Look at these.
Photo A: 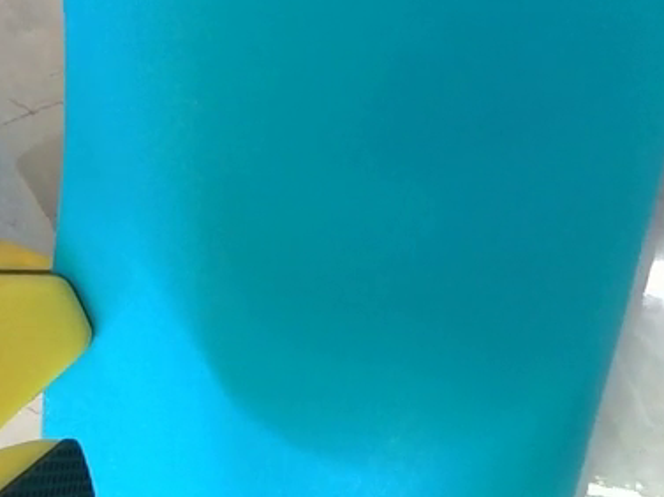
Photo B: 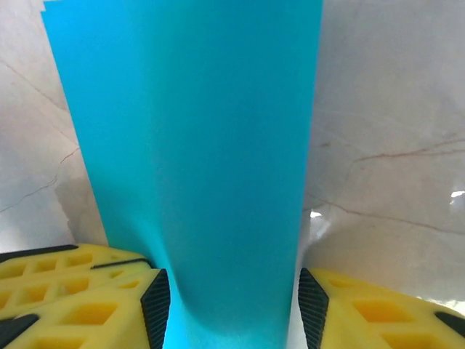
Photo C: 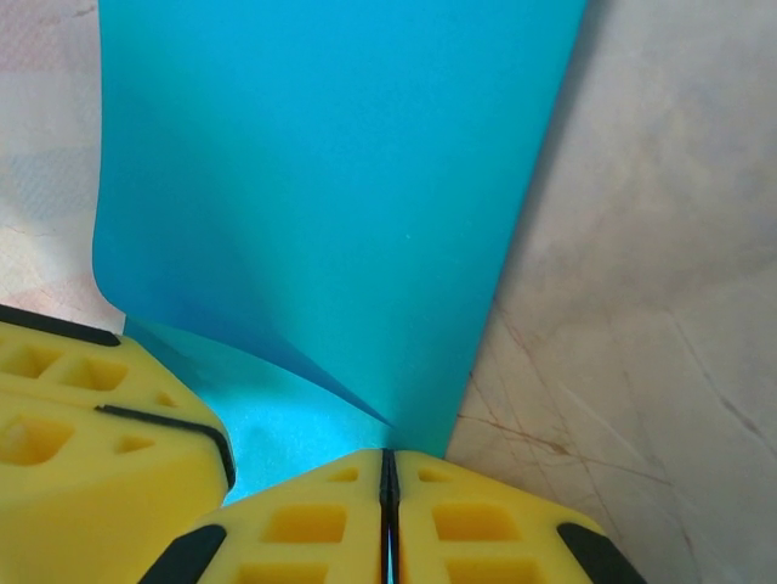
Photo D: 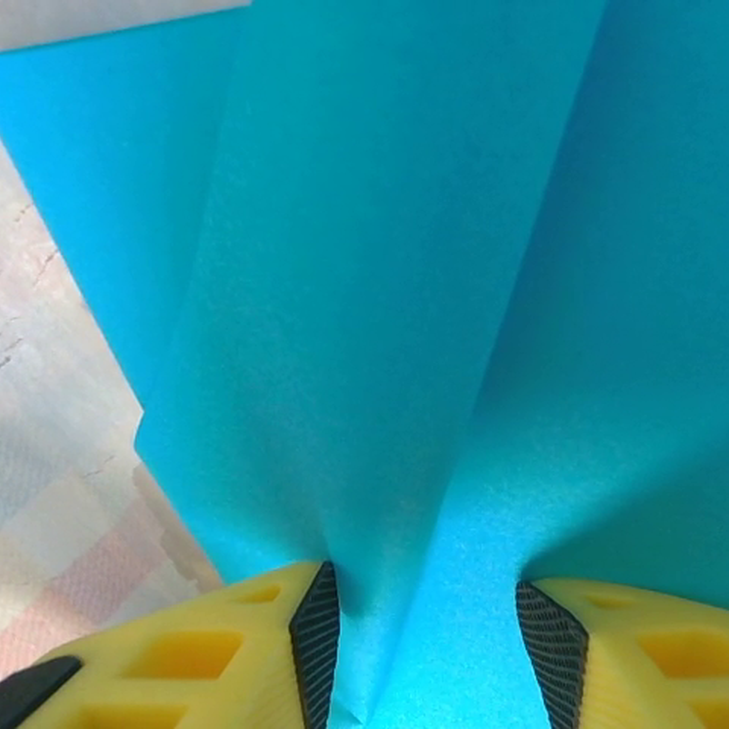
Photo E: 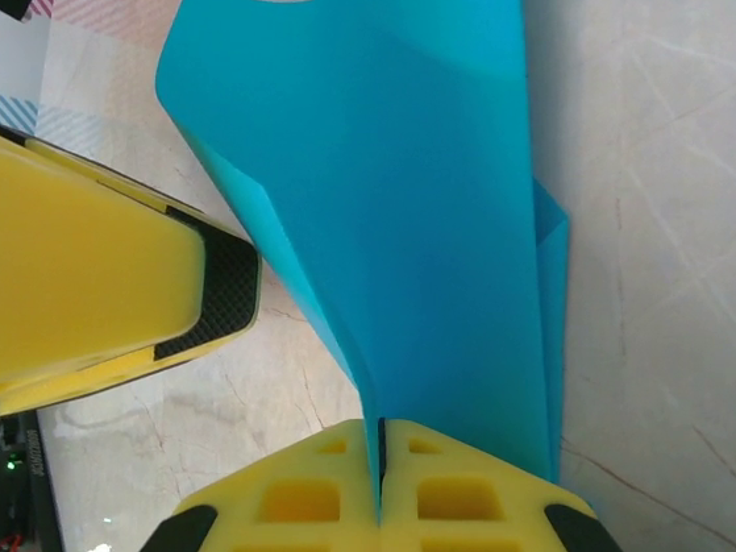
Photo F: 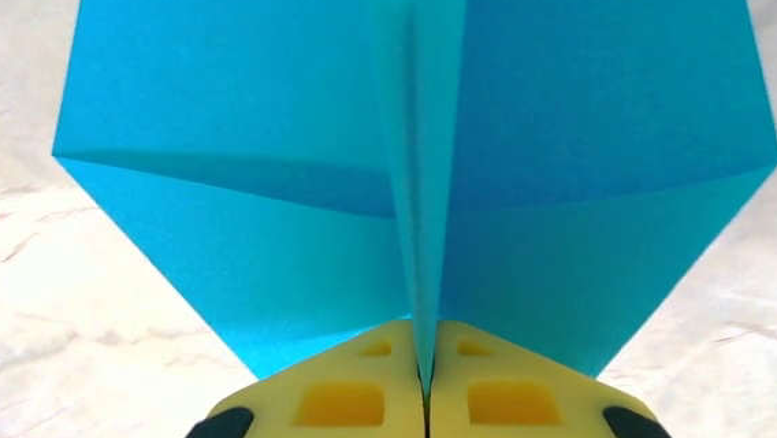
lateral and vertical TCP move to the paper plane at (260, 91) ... Left 28 mm, then up 41 mm.
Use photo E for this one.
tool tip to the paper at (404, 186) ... 49 mm.
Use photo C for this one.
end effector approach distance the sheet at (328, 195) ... 10 mm.
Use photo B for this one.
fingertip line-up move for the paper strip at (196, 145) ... Left 11 mm, then up 45 mm.
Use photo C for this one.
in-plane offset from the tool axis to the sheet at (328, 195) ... Left 11 mm, then up 52 mm.
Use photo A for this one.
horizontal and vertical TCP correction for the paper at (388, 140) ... Left 0 mm, then up 35 mm.
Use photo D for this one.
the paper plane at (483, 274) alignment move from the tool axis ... Right 4 mm, then up 54 mm.
